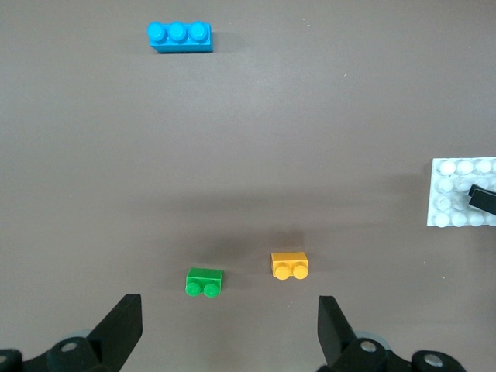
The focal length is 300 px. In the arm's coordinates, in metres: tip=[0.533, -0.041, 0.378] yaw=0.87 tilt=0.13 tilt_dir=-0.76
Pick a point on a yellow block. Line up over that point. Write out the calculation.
Yellow block: at (291, 266)
Where the gripper would land: (246, 178)
Offset right in the picture ≈ 0.076 m
Offset up in the picture ≈ -0.153 m
Picture right, in the arm's axes = (cos(yaw), sin(yaw)) = (cos(0.87), sin(0.87)) = (0.645, 0.764)
Picture up, in the arm's axes = (-sin(yaw), cos(yaw)) = (-0.764, 0.645)
Move = offset right · picture right + offset up · picture up = 0.076 · (0.645, 0.764) + (-0.153) · (-0.764, 0.645) = (0.166, -0.041) m
New position = tip + move = (0.533, -0.041) + (0.166, -0.041) = (0.699, -0.082) m
Distance to move = √(0.166² + (-0.041)²) = 0.171 m
Already lined up (within 0.02 m)? 0.171 ≥ 0.02, so no
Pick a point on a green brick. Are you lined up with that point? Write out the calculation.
Green brick: at (205, 281)
Where the gripper would land: (246, 178)
Offset right in the picture ≈ -0.075 m
Offset up in the picture ≈ -0.177 m
Picture right, in the arm's axes = (cos(yaw), sin(yaw)) = (cos(0.87), sin(0.87)) = (0.645, 0.764)
Picture up, in the arm's axes = (-sin(yaw), cos(yaw)) = (-0.764, 0.645)
Move = offset right · picture right + offset up · picture up = -0.075 · (0.645, 0.764) + (-0.177) · (-0.764, 0.645) = (0.087, -0.171) m
New position = tip + move = (0.533, -0.041) + (0.087, -0.171) = (0.620, -0.212) m
Distance to move = √(0.087² + (-0.171)²) = 0.192 m
Lined up (within 0.02 m)? 0.192 ≥ 0.02, so no
